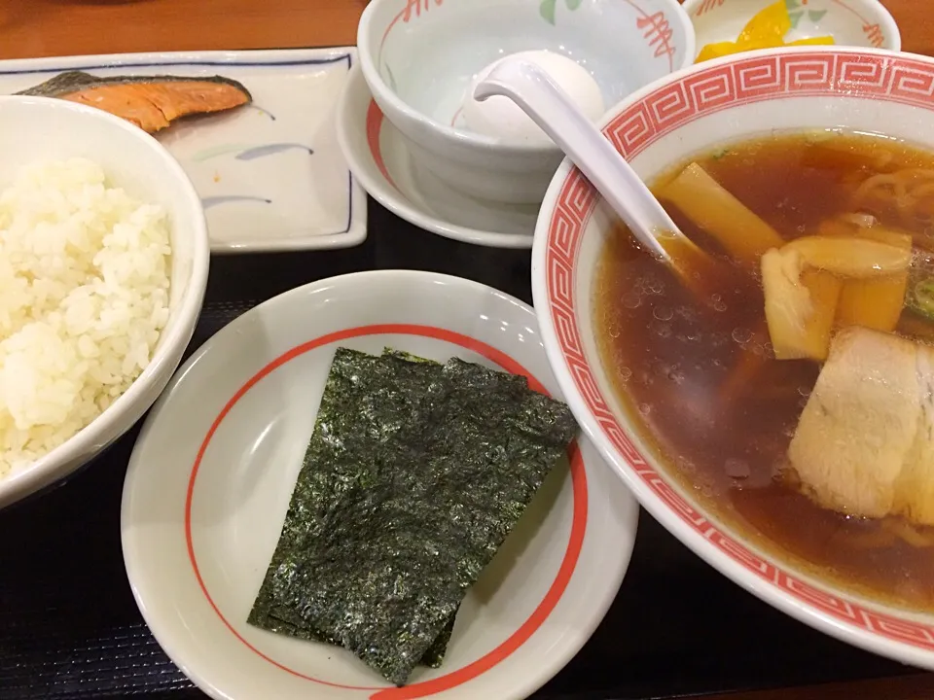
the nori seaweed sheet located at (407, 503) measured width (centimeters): 6.8
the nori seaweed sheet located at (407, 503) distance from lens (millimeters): 318
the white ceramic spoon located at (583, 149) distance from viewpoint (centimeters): 30.3
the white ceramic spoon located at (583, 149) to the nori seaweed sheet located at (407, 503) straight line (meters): 0.123
